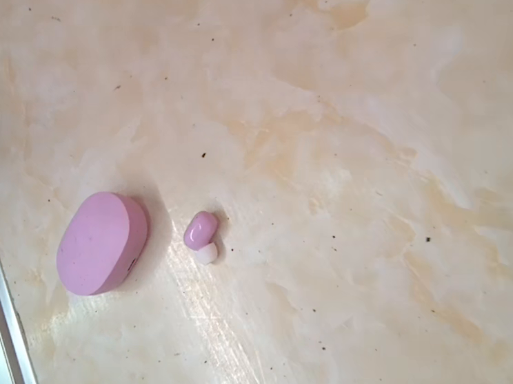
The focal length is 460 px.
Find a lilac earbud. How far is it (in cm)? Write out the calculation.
Pixel: (201, 228)
Opposite edges: (200, 211), (200, 262)
Size in pixels = 262 - 211 = 51 px
Actual size ≈ 2.7 cm
Distance = focal length * actual size / size in pixels = 460 * 2.7 / 51 = 24.4 cm
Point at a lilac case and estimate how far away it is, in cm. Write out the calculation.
Pixel: (105, 237)
Opposite edges: (76, 294), (125, 197)
Size in pixels = sqrt((125 - 76)^2 + (294 - 197)^2) = 109 px
Actual size ≈ 5.9 cm
Distance = focal length * actual size / size in pixels = 460 * 5.9 / 109 = 24.9 cm
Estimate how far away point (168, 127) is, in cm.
28.1
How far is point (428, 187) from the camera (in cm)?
22.4
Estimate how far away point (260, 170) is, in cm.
25.7
